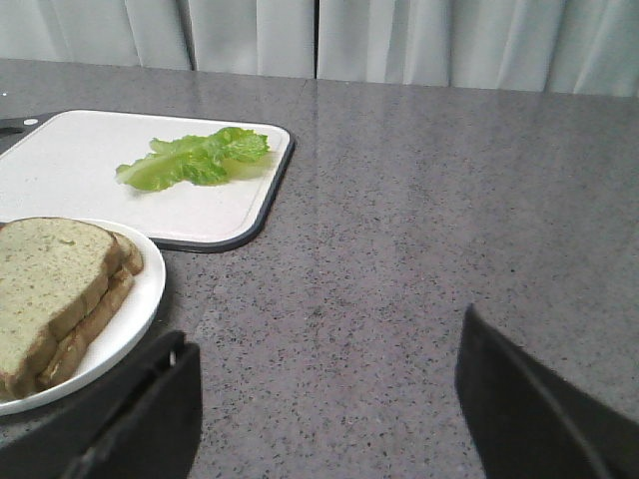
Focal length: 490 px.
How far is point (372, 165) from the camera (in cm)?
54.7
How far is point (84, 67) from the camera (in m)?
0.78
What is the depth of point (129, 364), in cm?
9.5
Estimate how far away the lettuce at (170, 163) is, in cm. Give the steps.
Physical size: about 15.0 cm
Edges: (116, 172), (268, 148)
Apparent size = sqrt((268 - 116)^2 + (172 - 148)^2) = 154 px
Depth = focal length * physical size / apparent size = 490 * 15.0 / 154 = 47.7 cm
